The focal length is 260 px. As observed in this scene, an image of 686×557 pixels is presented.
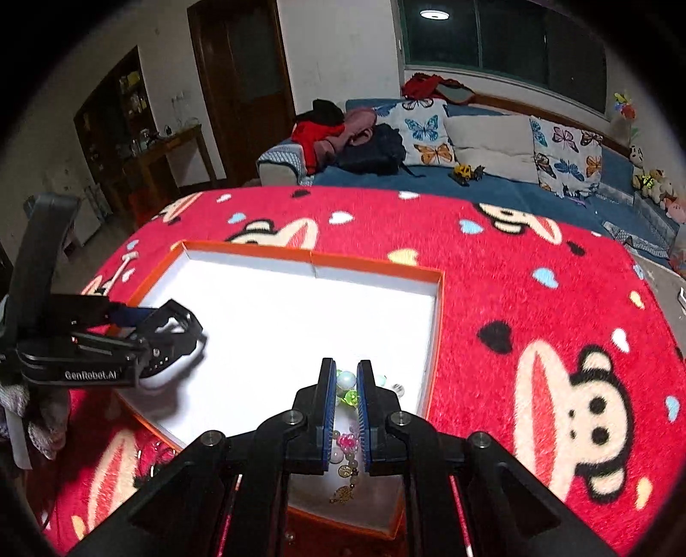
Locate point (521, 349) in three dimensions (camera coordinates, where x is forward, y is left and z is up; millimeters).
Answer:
(177, -145, -44)

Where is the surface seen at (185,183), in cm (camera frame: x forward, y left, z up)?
(236.5, 177.6, 126.1)

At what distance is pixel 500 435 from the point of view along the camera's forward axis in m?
0.137

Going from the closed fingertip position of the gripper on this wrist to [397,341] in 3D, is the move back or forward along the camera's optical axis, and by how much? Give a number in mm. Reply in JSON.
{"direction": "forward", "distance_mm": 66}

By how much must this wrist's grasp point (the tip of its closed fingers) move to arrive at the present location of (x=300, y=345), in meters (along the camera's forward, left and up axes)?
(0.072, 0.035, -0.002)

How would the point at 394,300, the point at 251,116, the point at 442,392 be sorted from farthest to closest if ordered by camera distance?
the point at 251,116 > the point at 394,300 > the point at 442,392

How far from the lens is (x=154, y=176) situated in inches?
81.43

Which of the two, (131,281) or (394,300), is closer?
(394,300)

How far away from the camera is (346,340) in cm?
20.1

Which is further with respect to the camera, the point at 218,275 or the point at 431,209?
the point at 431,209

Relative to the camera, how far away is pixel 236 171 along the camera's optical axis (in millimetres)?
2223

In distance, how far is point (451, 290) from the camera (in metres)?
0.228

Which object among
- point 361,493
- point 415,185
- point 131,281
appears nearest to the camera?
point 361,493

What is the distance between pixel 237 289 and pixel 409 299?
0.168 m

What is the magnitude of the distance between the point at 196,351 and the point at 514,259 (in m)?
0.334

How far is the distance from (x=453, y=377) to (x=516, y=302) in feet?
0.337

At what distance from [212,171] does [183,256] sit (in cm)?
252.6

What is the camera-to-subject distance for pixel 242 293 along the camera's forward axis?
0.248 m

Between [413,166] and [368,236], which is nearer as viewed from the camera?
[368,236]

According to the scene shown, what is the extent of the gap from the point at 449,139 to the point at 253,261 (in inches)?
61.26

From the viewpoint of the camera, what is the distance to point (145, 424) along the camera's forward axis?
130 millimetres

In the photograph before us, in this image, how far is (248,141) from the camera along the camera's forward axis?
2015mm

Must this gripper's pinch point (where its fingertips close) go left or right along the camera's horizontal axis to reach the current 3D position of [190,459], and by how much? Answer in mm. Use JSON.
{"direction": "left", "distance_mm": 44}

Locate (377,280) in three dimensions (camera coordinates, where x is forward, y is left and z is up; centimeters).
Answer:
(22.9, -2.9, 1.4)

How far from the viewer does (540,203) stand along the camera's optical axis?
0.984m

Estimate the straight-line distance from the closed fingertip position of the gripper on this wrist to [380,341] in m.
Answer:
0.073

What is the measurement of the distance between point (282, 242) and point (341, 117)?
52.83 inches
